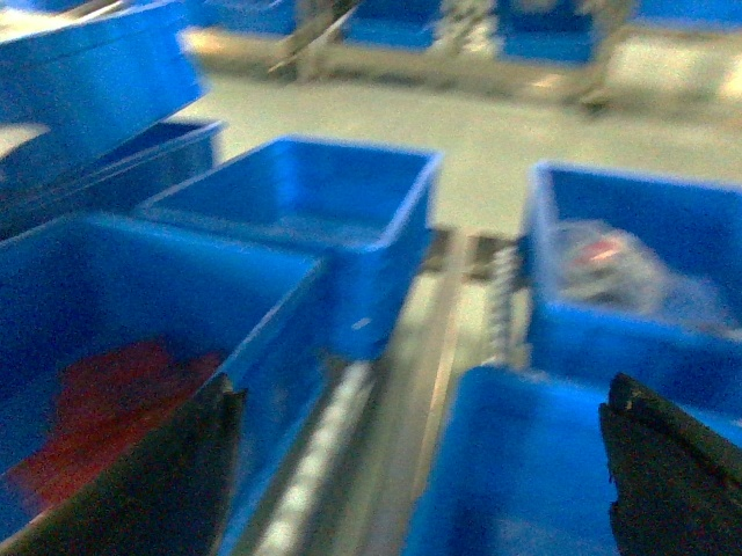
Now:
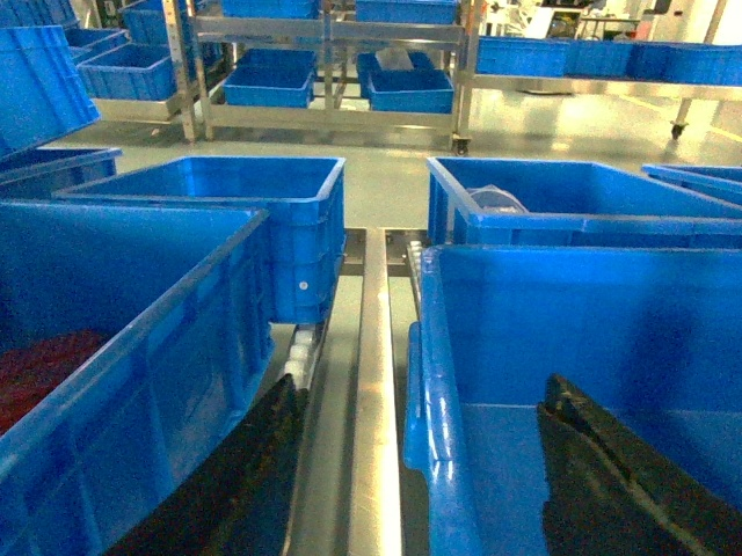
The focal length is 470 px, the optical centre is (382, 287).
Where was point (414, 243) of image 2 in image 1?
[503, 253]
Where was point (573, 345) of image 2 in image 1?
hidden
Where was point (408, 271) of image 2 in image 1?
[492, 283]
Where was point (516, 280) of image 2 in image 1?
[567, 420]
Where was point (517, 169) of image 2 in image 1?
[638, 187]
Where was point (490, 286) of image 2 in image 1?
[537, 419]
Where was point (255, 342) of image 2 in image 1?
[300, 395]
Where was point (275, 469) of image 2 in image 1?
on the gripper
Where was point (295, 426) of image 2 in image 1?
on the gripper
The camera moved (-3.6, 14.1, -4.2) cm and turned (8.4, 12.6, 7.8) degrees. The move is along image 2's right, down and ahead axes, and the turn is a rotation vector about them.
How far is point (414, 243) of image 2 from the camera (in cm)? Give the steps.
In image 1: (503, 253)
Lens distortion: small
With the camera's turn undone = (503, 253) rotated by (-8.4, -12.6, -7.8) degrees = (396, 313)
Shift in y = 313 - 243 = 70 px
Pixels from centre = 313 - 287 = 26 px
Depth = (focal length × move down - pixels from centre × move ahead) / shift = (470 × 14.1 - 26 × (-4.2)) / 70 = (6627 - (-109.2)) / 70 = 6736.2 / 70 = 96.2 cm
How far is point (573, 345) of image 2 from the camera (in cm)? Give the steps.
In image 1: hidden, so can't triangulate
Depth by eye ≈ 41.7 cm
